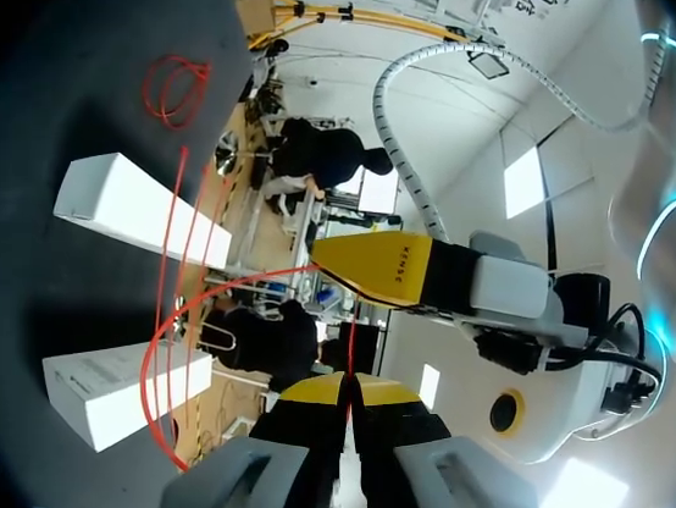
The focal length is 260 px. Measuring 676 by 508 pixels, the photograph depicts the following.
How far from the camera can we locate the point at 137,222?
19.0 cm

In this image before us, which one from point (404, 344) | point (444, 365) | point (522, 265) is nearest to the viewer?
point (522, 265)

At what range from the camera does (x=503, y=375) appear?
176.5 cm

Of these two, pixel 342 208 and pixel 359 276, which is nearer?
pixel 359 276

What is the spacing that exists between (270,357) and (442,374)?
8.599ft

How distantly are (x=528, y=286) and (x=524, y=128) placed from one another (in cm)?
291.0

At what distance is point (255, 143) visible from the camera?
232.9cm

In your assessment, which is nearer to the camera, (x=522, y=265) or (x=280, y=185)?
(x=522, y=265)

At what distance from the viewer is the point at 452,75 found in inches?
73.01

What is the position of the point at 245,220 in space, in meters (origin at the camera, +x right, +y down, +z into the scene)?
(-0.954, -0.350, 2.534)

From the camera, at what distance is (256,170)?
248.4 cm

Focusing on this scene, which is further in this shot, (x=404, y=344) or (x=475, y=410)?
(x=404, y=344)

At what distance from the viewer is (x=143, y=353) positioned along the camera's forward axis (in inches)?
10.95

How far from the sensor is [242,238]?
253.3cm

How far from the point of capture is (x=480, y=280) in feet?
0.27

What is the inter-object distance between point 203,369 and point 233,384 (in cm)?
287.0

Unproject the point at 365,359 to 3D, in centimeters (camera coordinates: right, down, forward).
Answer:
(23.2, 91.2, 208.9)

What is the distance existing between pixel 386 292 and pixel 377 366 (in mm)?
6215

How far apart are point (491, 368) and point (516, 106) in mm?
2738

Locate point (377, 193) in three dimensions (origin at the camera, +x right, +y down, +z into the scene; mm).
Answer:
(373, -576, 2386)

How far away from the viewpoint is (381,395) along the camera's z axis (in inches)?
3.12

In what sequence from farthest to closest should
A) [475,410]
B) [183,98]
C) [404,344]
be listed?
[404,344]
[475,410]
[183,98]

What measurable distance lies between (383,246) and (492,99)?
294.7 centimetres
